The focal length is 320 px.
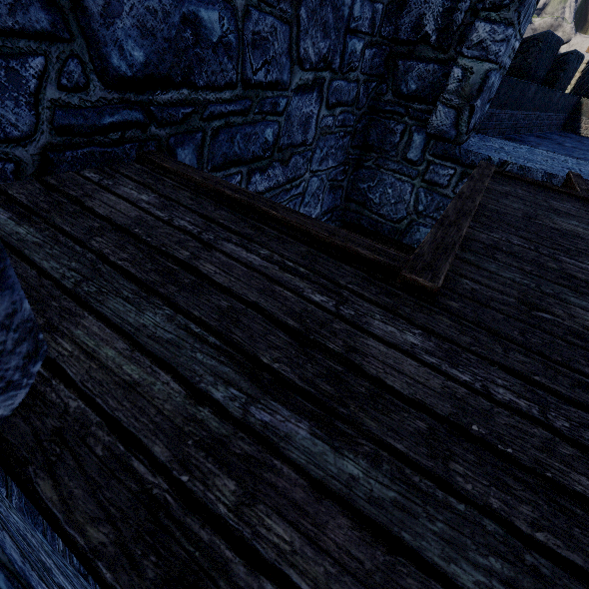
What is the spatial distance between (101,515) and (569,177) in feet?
19.0

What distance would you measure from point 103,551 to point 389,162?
6025 millimetres

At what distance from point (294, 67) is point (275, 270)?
291cm

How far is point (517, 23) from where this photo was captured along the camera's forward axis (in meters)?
4.00

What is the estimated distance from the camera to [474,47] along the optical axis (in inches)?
162

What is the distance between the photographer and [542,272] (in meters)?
1.85

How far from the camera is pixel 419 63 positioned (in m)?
4.70

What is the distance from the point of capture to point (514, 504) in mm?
797

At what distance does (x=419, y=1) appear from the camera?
435cm

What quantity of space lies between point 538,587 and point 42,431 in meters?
1.12

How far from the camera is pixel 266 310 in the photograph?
3.90ft

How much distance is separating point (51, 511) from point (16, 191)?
5.02 feet

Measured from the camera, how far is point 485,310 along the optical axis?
1.44m

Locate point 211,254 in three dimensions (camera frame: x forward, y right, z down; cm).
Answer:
(140, -37, -18)

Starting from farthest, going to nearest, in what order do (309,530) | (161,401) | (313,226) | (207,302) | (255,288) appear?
(313,226) → (255,288) → (207,302) → (161,401) → (309,530)

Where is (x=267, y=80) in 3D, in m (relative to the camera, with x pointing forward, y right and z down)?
(3.01, -0.26, -2.04)

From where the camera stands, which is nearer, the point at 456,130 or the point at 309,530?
the point at 309,530

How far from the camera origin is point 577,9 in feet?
221

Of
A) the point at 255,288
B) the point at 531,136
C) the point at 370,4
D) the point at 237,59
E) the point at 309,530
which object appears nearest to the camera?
the point at 309,530

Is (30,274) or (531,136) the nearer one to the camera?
(30,274)

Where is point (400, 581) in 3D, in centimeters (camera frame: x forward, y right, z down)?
(64, 21, 57)

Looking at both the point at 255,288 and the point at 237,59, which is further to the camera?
the point at 237,59

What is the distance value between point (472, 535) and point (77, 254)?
1.51 meters
